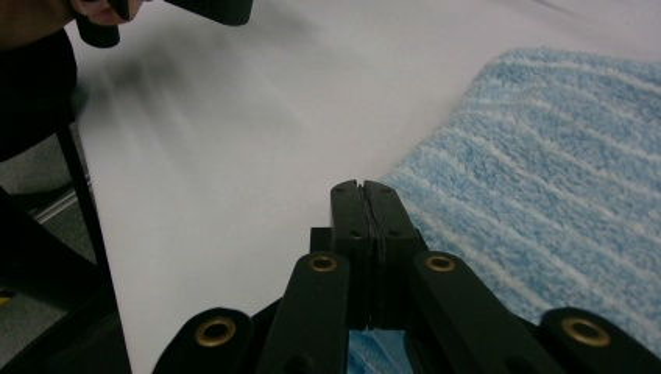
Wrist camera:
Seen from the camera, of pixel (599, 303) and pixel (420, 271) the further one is pixel (599, 303).
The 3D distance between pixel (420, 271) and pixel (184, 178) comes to 165 mm.
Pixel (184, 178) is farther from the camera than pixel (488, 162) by 57 mm.
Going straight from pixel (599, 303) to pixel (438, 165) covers 74 mm.
